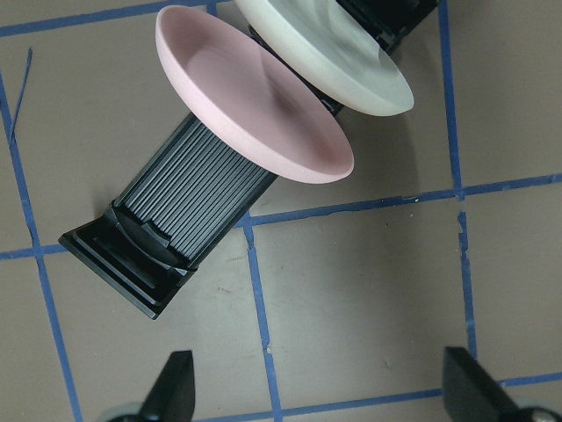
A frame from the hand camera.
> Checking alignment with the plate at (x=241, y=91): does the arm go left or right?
left
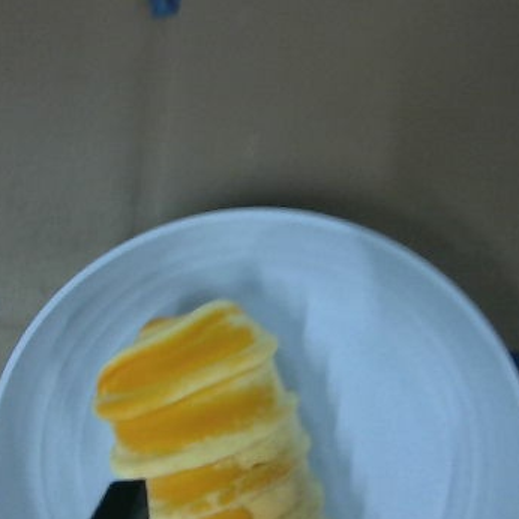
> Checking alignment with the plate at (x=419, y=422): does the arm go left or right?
right
